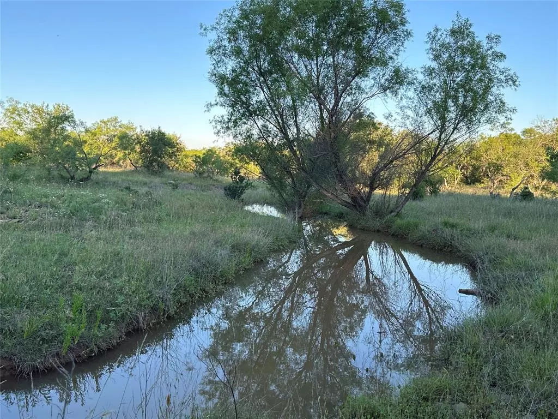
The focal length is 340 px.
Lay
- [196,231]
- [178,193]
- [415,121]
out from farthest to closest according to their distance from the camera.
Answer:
[178,193], [415,121], [196,231]

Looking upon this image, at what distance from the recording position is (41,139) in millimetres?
15477

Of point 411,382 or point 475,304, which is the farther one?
point 475,304

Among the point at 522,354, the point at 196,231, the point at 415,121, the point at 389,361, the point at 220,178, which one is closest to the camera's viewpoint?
the point at 522,354

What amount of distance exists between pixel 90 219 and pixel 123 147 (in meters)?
12.4

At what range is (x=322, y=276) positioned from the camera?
7.87 m

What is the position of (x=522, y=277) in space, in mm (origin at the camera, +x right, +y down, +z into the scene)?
(4304, 1207, 6055)

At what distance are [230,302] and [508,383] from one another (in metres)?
4.14

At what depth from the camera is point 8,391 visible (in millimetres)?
3449

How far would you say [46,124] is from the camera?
15930mm

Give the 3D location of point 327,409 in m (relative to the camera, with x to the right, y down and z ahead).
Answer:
(0.49, 1.99, 3.42)

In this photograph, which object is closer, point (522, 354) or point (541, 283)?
point (522, 354)

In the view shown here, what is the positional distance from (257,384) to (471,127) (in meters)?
10.6

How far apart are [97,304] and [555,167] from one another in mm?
14621

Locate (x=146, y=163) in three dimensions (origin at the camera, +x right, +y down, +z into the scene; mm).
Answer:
(-9597, -3291, 24812)

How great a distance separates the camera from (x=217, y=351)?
4.50 metres

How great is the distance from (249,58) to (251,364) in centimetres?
1100

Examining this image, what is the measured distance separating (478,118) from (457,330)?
853 cm

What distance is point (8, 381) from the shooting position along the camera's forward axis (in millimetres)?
3545

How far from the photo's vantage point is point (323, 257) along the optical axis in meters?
9.63

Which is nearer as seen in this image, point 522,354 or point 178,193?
point 522,354

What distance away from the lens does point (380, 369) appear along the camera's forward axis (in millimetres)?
4129

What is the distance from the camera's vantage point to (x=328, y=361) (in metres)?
4.34
